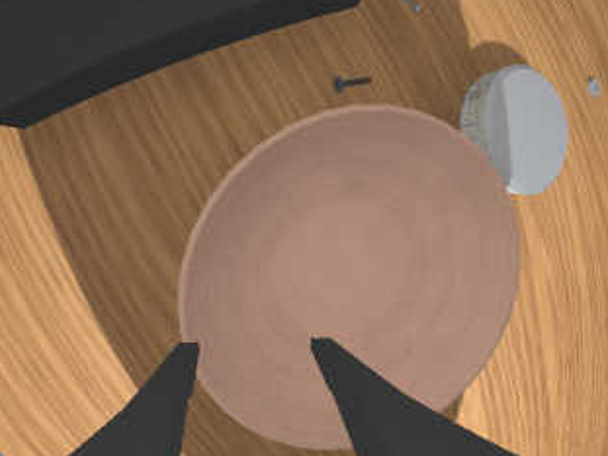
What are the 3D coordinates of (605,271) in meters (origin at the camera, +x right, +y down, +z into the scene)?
(0.306, 0.055, 0.288)

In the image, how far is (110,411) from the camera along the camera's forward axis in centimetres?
22.2

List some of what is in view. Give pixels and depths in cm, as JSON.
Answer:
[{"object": "bowl", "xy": [348, 267], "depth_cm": 22.8}, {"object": "can", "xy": [517, 126], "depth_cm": 20.3}, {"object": "bolt", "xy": [348, 83], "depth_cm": 20.8}]

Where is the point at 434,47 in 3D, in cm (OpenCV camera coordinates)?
(9.5, -11.7, 22.1)

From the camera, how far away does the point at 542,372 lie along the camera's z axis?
0.948ft

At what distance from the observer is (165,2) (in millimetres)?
143

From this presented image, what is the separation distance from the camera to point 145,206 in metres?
0.204

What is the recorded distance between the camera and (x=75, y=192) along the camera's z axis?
195 mm

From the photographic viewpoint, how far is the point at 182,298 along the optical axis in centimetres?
15.6

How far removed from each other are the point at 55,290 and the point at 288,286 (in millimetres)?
153

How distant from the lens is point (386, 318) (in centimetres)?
23.7

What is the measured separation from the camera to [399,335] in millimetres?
233
